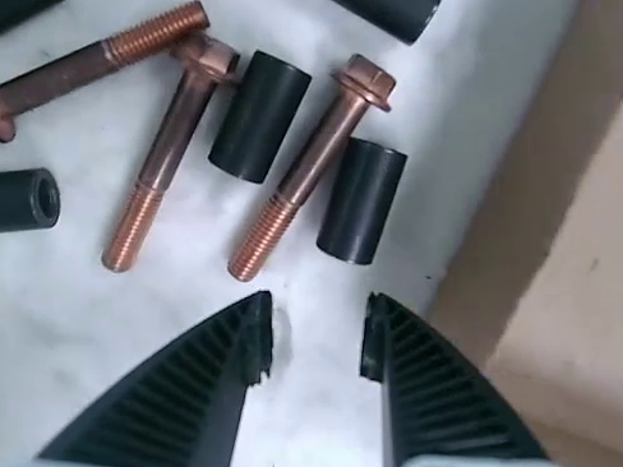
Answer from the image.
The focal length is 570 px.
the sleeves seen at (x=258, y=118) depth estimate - 155 mm
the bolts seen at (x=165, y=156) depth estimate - 162 mm
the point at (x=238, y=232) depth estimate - 178 mm
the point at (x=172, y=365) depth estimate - 107 mm
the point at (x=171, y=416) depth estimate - 94 mm
